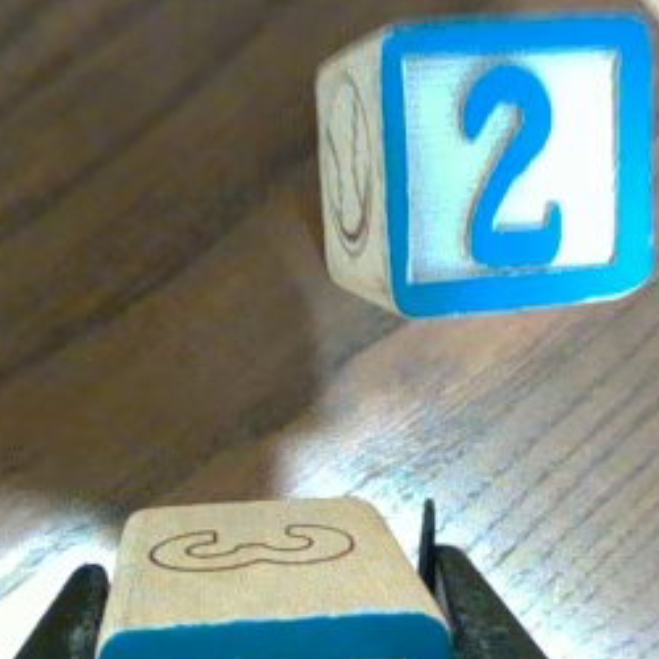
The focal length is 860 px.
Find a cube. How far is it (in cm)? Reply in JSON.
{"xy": [486, 114], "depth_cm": 8.7}
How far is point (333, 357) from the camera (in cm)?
12.0
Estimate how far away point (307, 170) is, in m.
0.115
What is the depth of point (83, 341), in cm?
11.4
